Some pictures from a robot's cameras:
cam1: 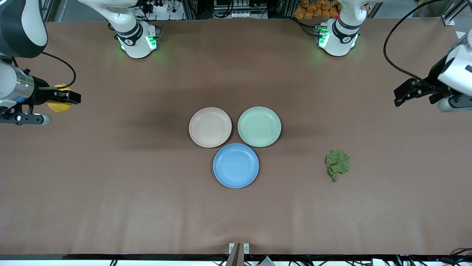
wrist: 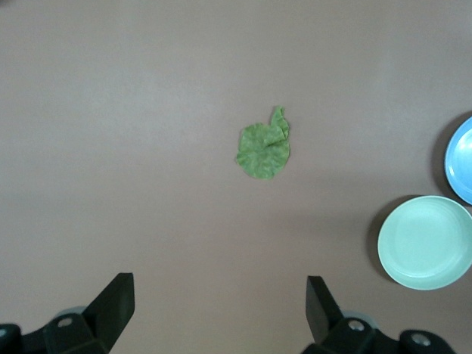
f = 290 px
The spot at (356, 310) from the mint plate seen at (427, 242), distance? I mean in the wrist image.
approximately 0.210 meters
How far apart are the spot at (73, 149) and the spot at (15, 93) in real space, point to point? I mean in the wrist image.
approximately 0.165 meters
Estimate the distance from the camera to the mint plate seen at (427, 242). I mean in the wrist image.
approximately 0.600 meters
